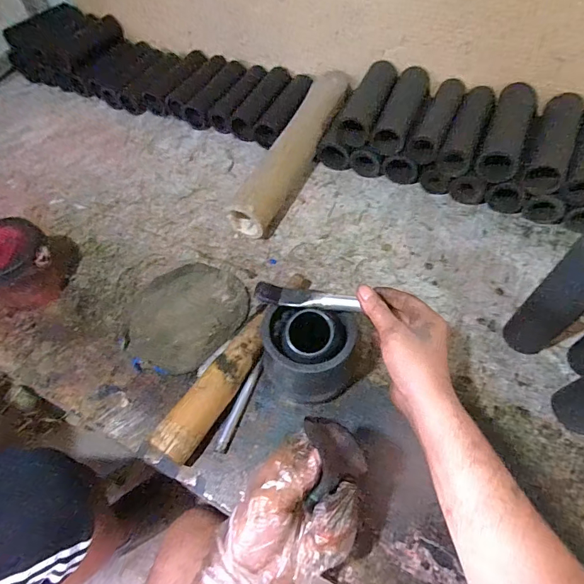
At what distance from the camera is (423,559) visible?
0.393m

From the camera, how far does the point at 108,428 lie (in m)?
0.477

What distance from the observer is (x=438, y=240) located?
62.0 cm

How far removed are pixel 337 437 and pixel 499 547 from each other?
13.4cm

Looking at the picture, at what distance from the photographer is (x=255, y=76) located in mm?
822

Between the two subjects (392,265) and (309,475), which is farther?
(392,265)

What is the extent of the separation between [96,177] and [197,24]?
1.409 feet

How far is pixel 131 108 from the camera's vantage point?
858mm

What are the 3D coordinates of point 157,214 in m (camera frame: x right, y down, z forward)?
(-0.236, -0.136, 0.683)

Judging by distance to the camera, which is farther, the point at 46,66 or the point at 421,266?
the point at 46,66

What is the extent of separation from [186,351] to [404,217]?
40.9 centimetres

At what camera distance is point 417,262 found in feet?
1.971

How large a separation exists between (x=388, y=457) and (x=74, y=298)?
49.7cm

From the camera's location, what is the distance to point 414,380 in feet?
1.136

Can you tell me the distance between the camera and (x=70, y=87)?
37.42 inches

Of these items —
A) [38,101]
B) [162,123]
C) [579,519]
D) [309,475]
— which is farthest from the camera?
[38,101]

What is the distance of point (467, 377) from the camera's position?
0.493 m

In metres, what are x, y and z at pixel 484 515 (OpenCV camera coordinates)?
(0.143, 0.166, 0.291)

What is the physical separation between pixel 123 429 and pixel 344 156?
55.5 cm

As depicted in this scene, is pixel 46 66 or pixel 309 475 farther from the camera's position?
pixel 46 66

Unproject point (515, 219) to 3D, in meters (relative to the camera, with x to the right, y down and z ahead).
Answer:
(0.357, -0.116, 0.631)

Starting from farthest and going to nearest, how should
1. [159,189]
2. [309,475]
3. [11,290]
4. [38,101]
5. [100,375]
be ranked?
[38,101] > [159,189] > [11,290] > [100,375] > [309,475]

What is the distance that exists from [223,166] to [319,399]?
48.5 centimetres
